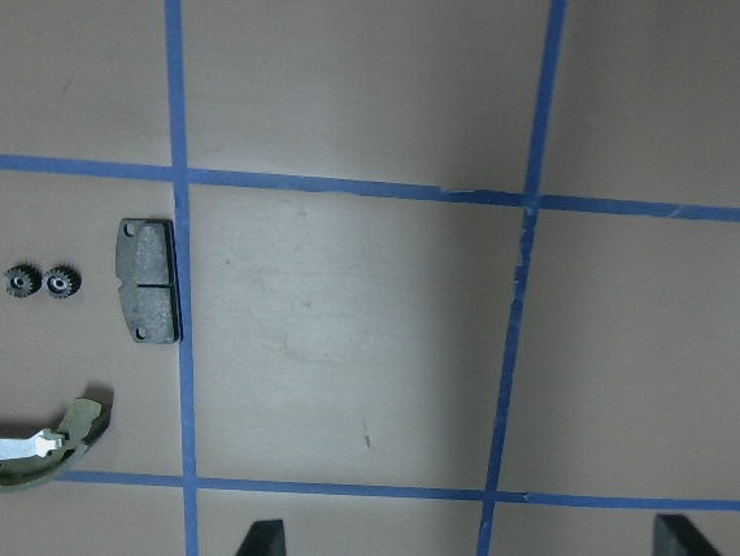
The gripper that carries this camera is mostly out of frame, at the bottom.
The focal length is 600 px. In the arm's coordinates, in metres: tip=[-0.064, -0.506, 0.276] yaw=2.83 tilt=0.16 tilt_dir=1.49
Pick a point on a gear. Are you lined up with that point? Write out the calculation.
Gear: pixel (21, 279)
Going straight down, the gripper lands at: (423, 290)
Gap right in the picture ≈ -0.281 m
Gap up in the picture ≈ 0.019 m
Picture right, in the arm's axes = (cos(yaw), sin(yaw)) = (cos(2.83), sin(2.83)) = (-0.952, 0.307)
Picture up, in the arm's axes = (-sin(yaw), cos(yaw)) = (-0.307, -0.952)
Move = gap right · picture right + gap up · picture up = -0.281 · (-0.952, 0.307) + 0.019 · (-0.307, -0.952) = (0.262, -0.104) m
Goal = tip + move = (-0.064, -0.506) + (0.262, -0.104) = (0.198, -0.610) m
Distance to move = √(0.262² + (-0.104)²) = 0.282 m
Lined up (within 0.02 m)? 0.282 ≥ 0.02, so no
